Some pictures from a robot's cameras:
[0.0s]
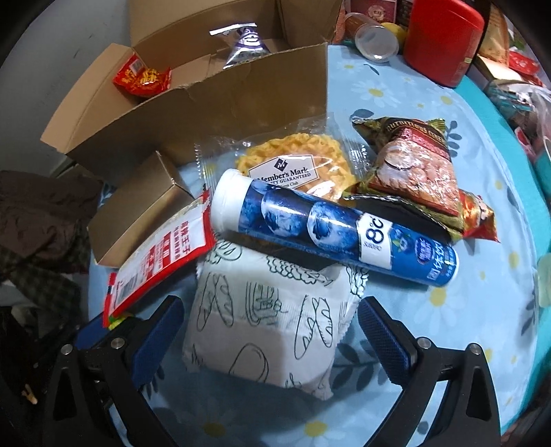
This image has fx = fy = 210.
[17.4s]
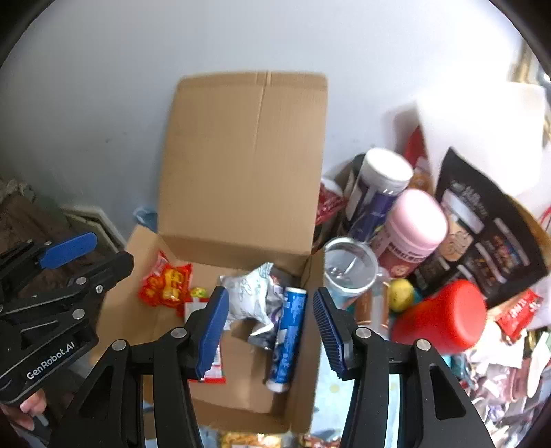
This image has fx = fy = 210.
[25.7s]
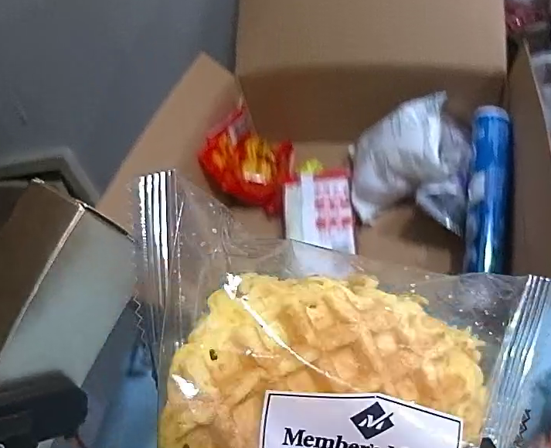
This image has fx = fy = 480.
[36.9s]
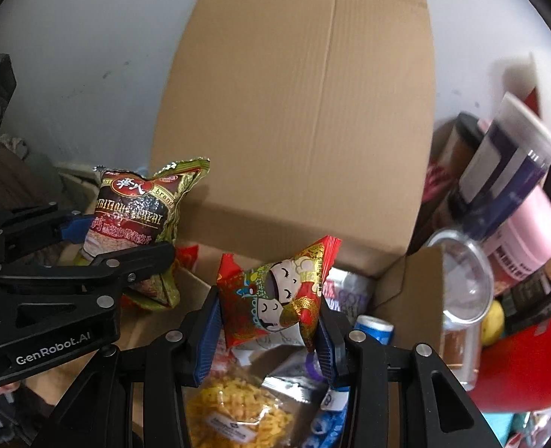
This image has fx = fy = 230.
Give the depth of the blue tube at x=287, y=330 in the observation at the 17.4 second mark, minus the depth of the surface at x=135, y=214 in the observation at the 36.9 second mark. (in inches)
5 inches.
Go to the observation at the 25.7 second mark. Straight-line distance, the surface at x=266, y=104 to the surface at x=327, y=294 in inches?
Around 14 inches.
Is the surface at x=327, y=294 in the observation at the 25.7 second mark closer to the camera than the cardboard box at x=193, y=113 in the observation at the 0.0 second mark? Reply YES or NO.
YES.
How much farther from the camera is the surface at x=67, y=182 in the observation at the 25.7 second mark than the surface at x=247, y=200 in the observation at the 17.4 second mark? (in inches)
23 inches.
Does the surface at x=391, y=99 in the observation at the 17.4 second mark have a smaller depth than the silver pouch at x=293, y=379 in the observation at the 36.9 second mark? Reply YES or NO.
NO.
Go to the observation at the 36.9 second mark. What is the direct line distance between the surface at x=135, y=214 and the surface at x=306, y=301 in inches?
Around 4 inches.
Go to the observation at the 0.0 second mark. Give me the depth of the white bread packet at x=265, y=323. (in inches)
Around 3 inches.
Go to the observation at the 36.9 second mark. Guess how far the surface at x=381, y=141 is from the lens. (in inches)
Around 6 inches.
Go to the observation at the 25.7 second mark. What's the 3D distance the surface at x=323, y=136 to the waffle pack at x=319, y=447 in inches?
Around 15 inches.
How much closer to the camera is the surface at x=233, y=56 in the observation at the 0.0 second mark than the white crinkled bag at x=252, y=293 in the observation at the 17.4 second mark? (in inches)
4 inches.
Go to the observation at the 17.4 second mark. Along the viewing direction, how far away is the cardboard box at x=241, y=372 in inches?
Around 10 inches.
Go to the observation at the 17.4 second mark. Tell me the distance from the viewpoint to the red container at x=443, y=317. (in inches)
Around 7 inches.
